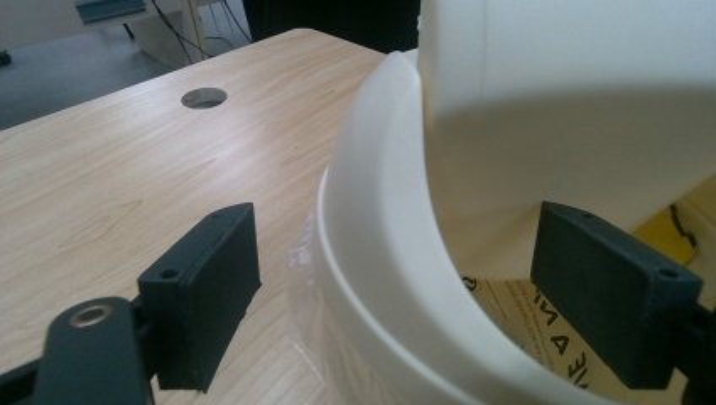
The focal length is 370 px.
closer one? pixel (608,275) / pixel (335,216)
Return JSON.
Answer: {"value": "pixel (608,275)"}
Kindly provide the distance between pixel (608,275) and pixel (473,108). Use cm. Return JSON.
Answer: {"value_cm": 4.8}
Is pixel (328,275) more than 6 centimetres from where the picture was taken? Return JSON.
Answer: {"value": true}
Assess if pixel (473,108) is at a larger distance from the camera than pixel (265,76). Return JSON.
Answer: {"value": false}
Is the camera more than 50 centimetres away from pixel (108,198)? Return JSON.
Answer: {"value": false}
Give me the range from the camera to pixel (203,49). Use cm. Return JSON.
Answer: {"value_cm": 149.7}
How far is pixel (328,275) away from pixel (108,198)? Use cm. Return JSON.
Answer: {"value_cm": 27.9}
